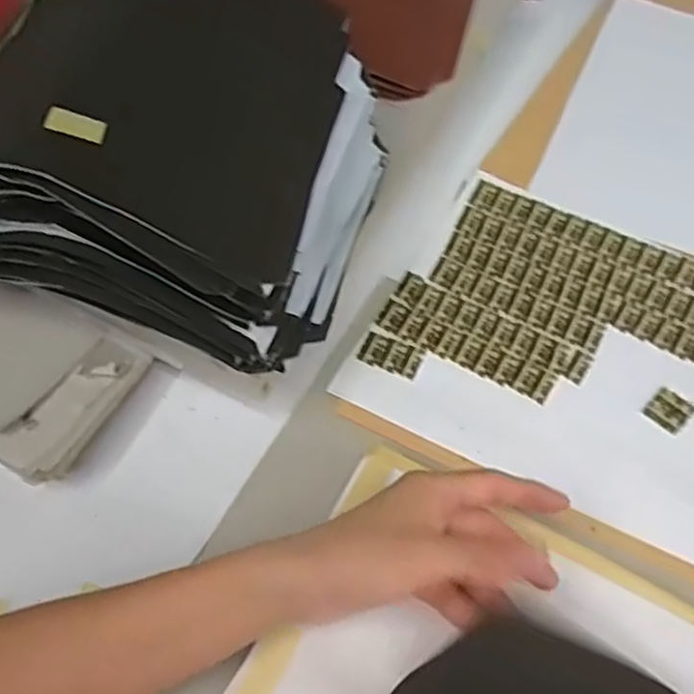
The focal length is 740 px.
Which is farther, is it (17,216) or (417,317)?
(417,317)

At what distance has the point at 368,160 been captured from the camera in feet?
1.652

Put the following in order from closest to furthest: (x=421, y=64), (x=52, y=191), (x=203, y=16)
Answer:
(x=52, y=191)
(x=203, y=16)
(x=421, y=64)

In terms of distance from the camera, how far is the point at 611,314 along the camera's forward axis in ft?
1.803

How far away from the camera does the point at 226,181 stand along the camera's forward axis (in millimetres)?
483

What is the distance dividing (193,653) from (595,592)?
0.754 ft

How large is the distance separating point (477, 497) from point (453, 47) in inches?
14.72

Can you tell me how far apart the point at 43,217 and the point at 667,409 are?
1.345 feet

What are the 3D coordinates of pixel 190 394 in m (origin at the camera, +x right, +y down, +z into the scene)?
(-0.108, 0.033, 0.504)

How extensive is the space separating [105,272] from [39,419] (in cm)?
11.3

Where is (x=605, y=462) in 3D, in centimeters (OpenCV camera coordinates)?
(16.9, 7.7, 49.3)

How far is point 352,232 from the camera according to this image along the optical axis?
49.2cm

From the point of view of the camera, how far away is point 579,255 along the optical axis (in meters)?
0.572

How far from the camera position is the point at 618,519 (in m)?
0.474

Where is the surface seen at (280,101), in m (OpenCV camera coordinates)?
(-0.045, -0.162, 0.495)

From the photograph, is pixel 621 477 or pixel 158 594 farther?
pixel 621 477

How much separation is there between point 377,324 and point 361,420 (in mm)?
76

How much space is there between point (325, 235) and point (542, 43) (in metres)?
0.350

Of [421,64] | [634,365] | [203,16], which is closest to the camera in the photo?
[203,16]

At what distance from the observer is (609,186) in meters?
0.635

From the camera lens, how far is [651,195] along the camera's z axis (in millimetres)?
640

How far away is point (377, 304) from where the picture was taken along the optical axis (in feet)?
1.788

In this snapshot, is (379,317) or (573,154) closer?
(379,317)
